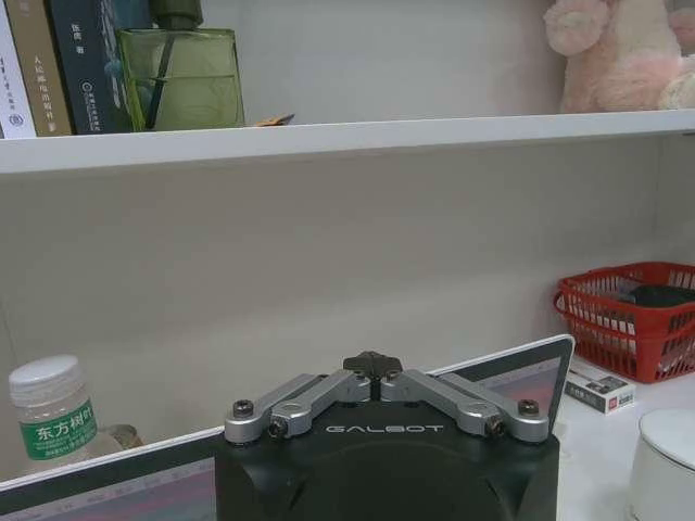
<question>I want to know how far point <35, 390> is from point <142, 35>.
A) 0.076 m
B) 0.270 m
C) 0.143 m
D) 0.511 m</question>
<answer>B</answer>
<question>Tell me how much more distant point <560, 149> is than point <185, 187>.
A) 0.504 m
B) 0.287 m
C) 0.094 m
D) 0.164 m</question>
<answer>D</answer>
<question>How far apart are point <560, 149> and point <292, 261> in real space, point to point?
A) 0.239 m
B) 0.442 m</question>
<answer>B</answer>
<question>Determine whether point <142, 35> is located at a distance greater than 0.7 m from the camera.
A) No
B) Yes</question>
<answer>A</answer>
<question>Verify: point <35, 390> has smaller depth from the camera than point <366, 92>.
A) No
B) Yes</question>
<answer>B</answer>
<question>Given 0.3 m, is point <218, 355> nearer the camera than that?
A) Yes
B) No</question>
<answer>B</answer>
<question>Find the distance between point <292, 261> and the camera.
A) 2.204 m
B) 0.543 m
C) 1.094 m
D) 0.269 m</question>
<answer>B</answer>
